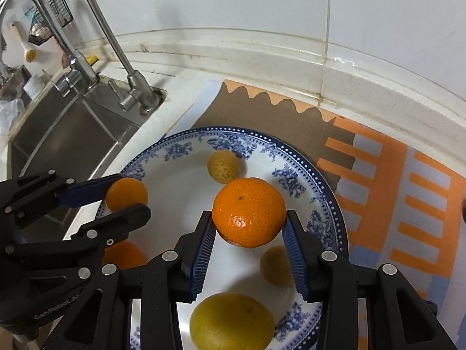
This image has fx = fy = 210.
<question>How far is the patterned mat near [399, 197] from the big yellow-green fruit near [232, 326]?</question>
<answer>Roughly 6 inches</answer>
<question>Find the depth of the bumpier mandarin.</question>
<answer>Roughly 4 inches</answer>
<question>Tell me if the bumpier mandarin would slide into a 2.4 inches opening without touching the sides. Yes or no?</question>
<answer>Yes</answer>
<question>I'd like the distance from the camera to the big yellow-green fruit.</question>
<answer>Roughly 3 inches</answer>
